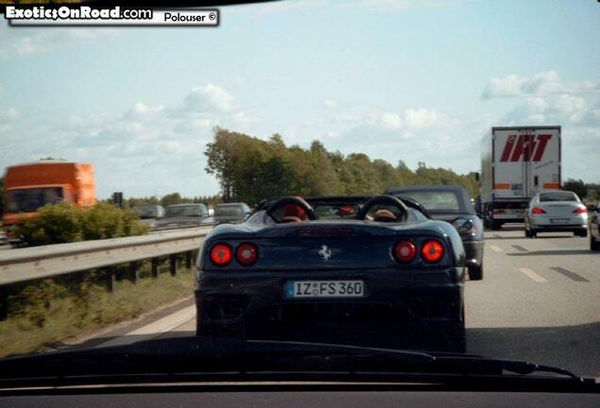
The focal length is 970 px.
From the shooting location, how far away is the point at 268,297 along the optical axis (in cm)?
624

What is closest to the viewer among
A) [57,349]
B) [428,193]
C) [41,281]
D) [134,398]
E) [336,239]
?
[134,398]

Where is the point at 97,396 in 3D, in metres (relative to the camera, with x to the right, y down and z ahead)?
(-0.72, 0.69, 3.47)

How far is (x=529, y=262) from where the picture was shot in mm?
17703

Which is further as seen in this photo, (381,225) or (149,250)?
(149,250)

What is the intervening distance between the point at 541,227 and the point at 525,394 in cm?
2596

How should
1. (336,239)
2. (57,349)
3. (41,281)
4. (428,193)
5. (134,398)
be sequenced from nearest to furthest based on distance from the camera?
(134,398)
(336,239)
(57,349)
(41,281)
(428,193)

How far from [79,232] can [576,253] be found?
10760 millimetres

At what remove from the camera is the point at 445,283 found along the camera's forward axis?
6254mm

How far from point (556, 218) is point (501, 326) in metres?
20.6

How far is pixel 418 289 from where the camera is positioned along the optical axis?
20.4ft

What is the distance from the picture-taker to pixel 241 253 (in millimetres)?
6395

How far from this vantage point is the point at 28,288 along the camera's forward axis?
1070 cm

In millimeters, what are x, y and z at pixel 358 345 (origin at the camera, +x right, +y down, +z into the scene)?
(381, 911, 6285)

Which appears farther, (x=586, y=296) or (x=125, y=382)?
(x=586, y=296)

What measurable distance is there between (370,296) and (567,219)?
932 inches

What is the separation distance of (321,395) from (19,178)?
25.8 metres

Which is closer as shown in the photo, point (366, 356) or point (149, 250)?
point (366, 356)

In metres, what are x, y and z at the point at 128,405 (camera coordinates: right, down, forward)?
(-0.59, 0.70, 3.36)

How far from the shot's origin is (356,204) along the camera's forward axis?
798 centimetres

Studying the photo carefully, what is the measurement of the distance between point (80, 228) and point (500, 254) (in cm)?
962

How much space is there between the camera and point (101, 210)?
15617 mm

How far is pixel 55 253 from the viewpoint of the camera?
30.0ft
